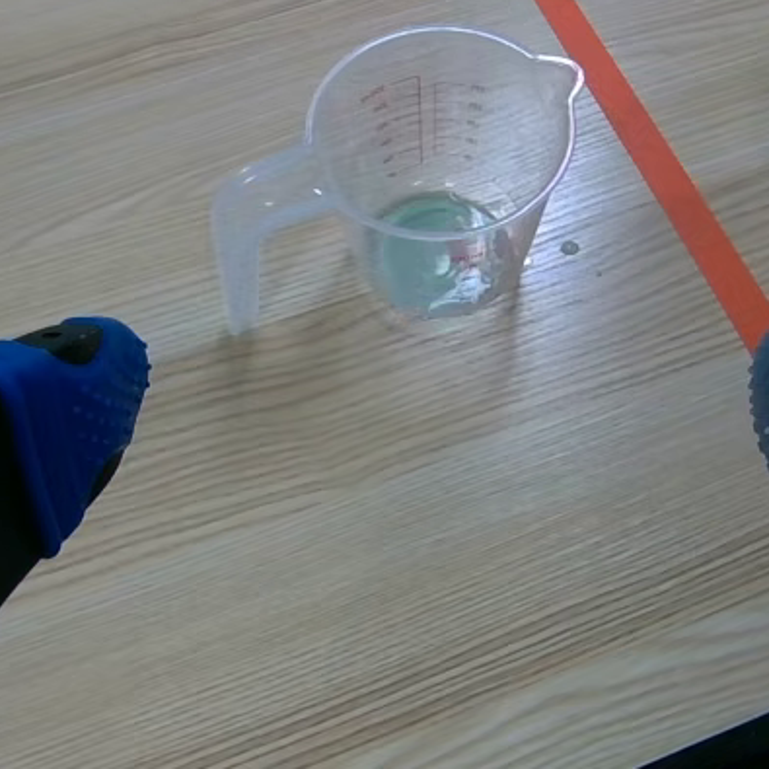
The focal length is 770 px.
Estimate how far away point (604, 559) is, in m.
0.286
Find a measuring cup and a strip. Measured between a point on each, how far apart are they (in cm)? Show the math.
Measuring cup: at (437, 141), depth ≈ 32.9 cm
Strip: at (748, 310), depth ≈ 32.4 cm
Offset across the image ≈ 15.1 cm
Depth offset = 32.9 − 32.4 = 0.5 cm
Total distance = √(offset across the image² + depth offset²) = √(15.1² + 0.5²) = 15.1 cm
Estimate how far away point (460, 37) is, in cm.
28.2
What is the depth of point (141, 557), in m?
0.294
